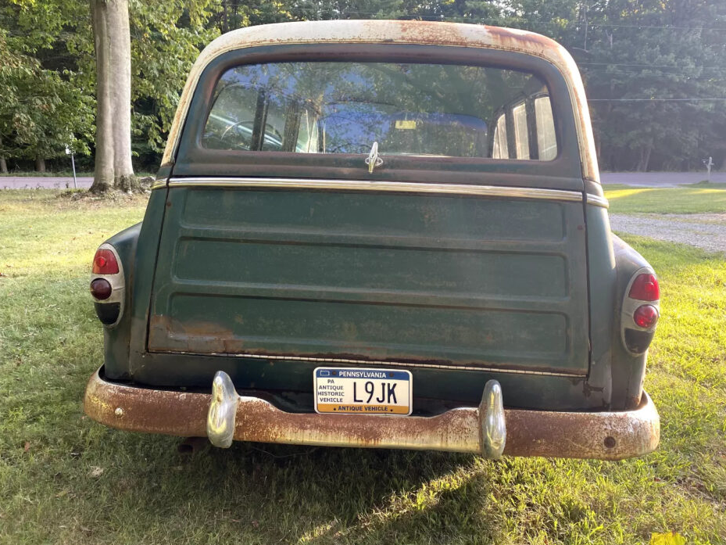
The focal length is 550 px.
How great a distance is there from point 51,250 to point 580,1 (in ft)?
134

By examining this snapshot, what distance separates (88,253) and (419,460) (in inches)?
238

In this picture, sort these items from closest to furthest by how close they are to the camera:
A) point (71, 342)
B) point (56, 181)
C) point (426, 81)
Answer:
point (426, 81), point (71, 342), point (56, 181)

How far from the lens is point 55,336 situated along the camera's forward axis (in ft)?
13.5

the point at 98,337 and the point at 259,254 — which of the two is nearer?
the point at 259,254

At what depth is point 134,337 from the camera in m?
2.12

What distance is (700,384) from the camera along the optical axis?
136 inches

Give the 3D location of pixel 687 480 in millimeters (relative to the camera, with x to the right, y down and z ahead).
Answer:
(1490, 955, 2470)

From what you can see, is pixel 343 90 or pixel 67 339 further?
pixel 67 339

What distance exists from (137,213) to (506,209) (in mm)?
10547

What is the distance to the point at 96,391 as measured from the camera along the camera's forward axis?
2.09 metres

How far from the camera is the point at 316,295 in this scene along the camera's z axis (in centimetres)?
205

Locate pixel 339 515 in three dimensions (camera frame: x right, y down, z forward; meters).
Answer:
(-0.09, 0.99, 2.22)

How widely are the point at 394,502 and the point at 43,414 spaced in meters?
2.01

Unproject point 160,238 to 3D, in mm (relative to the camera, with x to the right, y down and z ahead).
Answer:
(-778, -129, 2119)

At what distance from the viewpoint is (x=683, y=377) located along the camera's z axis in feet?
11.6

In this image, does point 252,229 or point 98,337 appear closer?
point 252,229

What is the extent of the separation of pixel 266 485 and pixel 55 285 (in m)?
4.09

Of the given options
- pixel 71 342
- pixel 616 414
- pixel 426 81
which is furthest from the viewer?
pixel 71 342

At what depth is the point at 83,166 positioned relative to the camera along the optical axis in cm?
3499

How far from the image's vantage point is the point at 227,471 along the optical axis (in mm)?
2524

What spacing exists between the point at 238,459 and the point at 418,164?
1.63 m

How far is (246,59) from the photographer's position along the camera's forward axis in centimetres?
225
